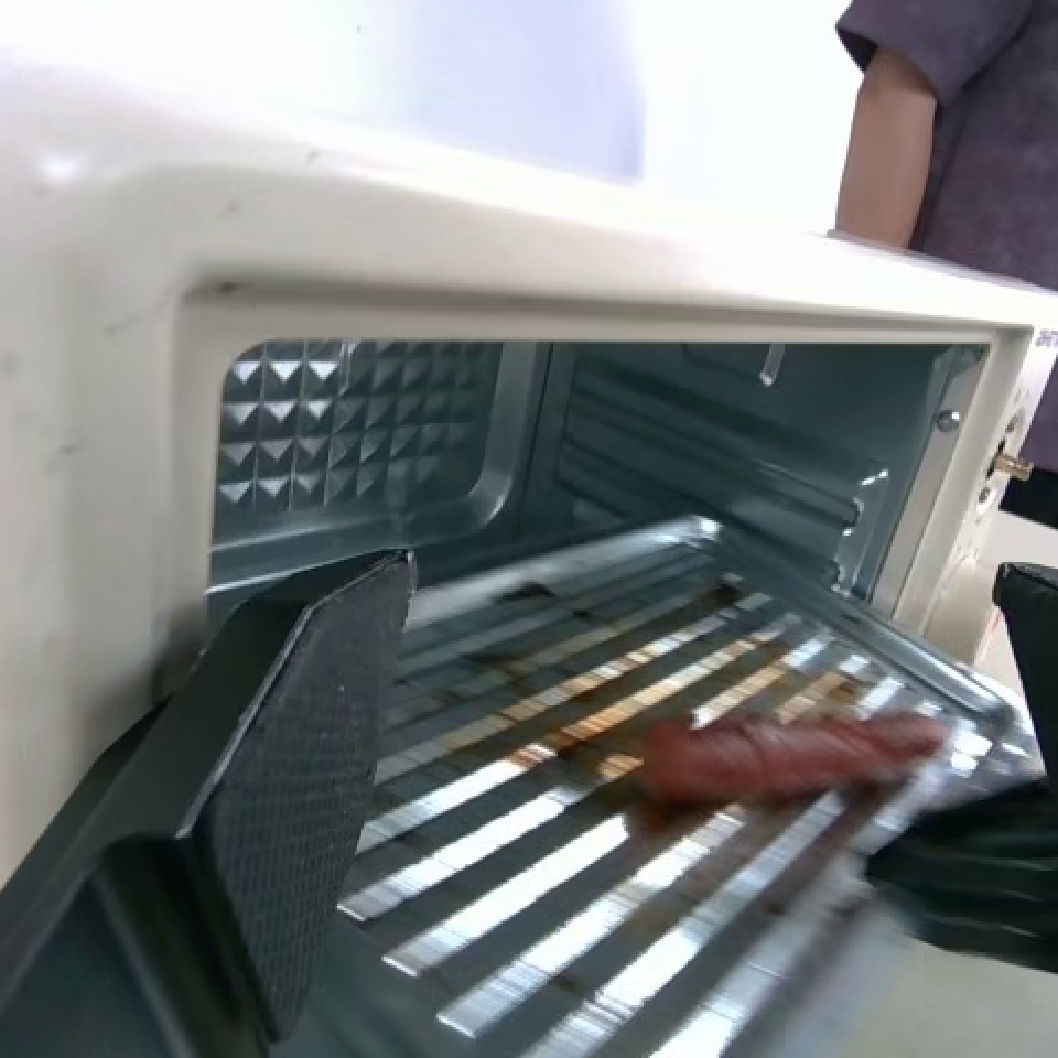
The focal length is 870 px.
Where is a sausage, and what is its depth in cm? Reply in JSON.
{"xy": [754, 759], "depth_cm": 21.8}
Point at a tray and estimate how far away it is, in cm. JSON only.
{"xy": [558, 915], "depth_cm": 17.7}
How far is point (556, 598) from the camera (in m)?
0.30
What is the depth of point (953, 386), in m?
0.32
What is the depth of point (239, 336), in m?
0.09
